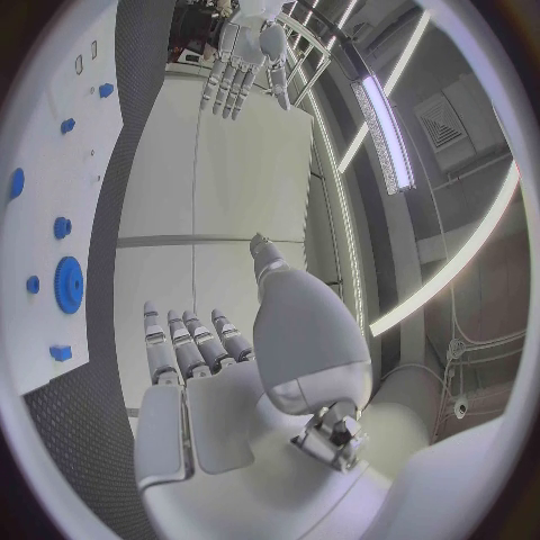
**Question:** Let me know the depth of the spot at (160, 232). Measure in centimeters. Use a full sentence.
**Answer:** The spot at (160, 232) sits 67.9 cm from the camera.

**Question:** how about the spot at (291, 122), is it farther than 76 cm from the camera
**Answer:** Yes

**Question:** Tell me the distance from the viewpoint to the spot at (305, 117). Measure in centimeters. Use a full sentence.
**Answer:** The estimated depth of the spot at (305, 117) from the camera is 110.1 cm.

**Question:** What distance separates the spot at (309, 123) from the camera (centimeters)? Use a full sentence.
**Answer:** The spot at (309, 123) sits 111.9 cm from the camera.

